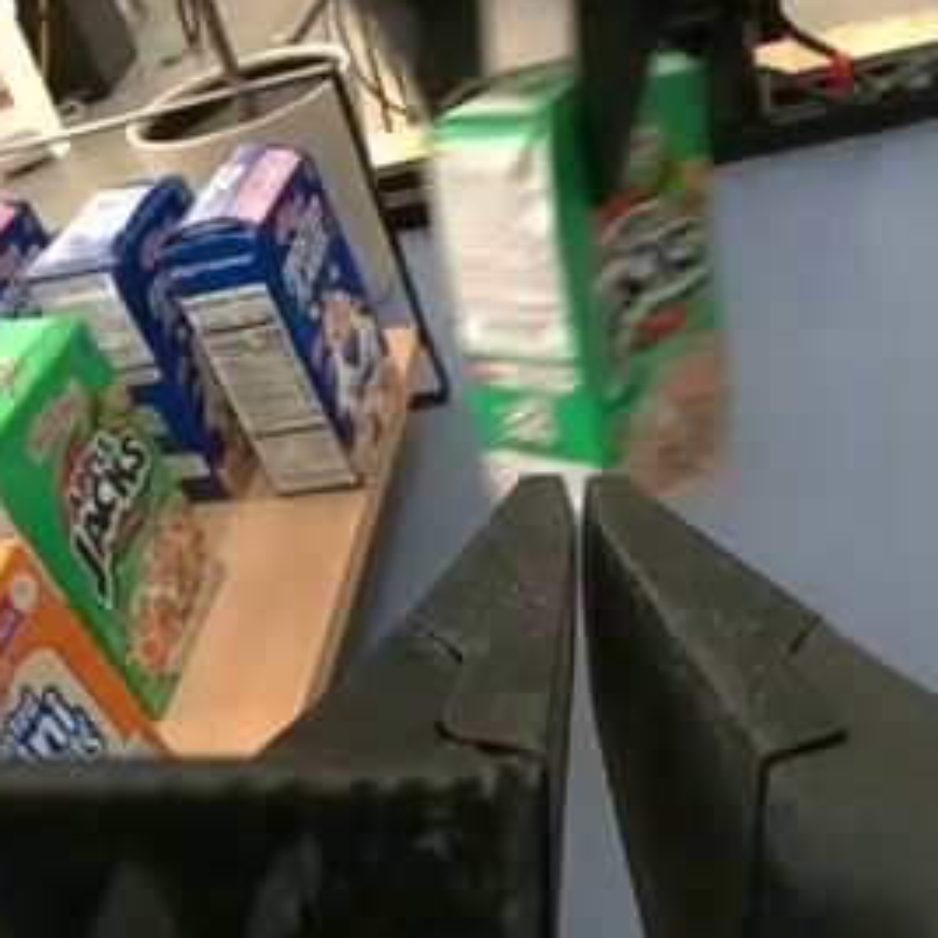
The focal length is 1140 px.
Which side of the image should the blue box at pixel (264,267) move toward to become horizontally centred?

right

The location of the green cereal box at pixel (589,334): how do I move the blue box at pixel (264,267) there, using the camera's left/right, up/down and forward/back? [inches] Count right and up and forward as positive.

(+4.1, -0.9, -4.9)

